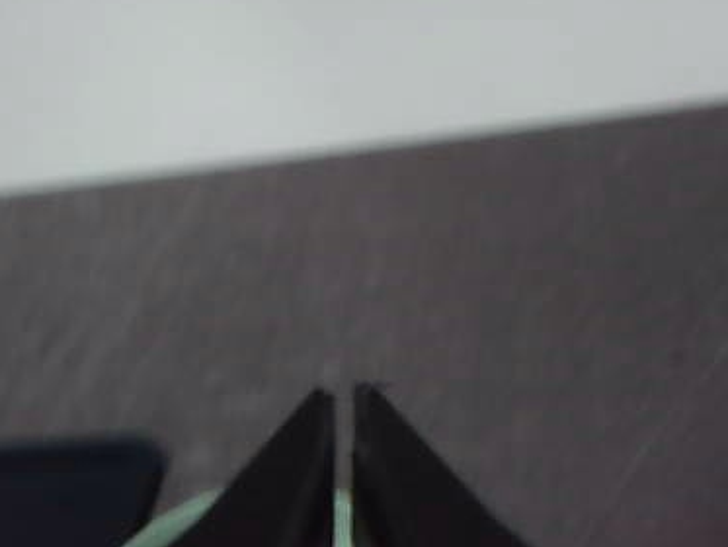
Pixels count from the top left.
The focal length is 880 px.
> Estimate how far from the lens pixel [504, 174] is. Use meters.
About 0.664m
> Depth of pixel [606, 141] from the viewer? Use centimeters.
About 67.6cm
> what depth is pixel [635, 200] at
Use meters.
About 0.602m
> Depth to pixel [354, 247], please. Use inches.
About 24.4in
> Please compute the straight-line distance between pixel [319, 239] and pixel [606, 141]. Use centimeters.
About 23.4cm
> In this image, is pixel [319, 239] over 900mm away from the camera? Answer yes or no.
No
